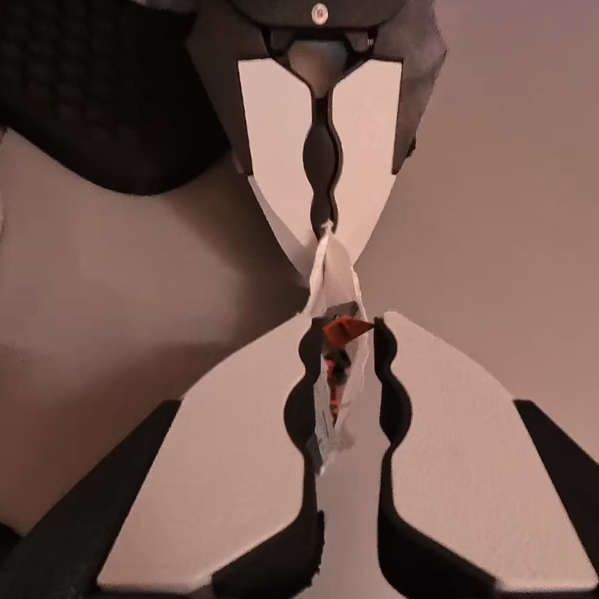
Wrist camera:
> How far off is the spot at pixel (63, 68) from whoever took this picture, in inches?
Close to 11.6 inches.
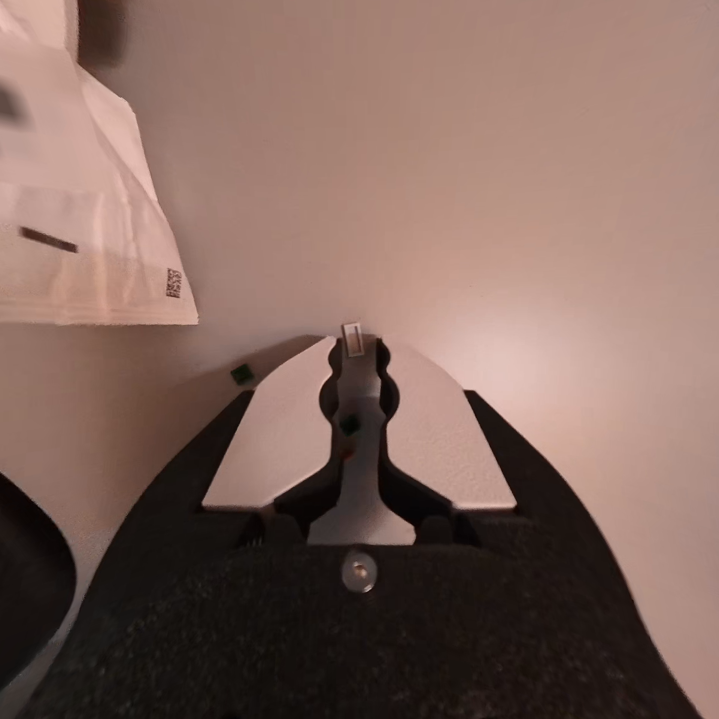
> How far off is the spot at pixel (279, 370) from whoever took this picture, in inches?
Close to 4.1 inches.
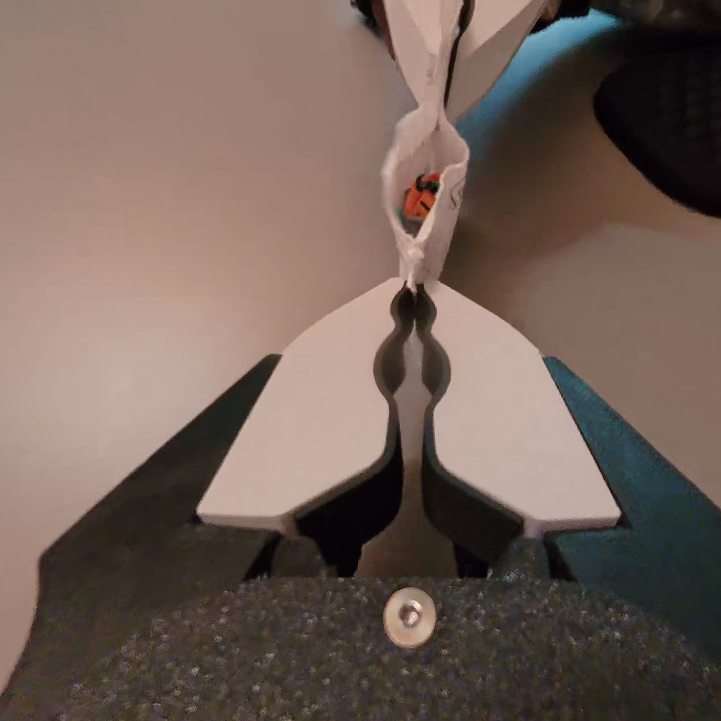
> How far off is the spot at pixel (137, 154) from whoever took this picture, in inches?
Close to 8.8 inches.
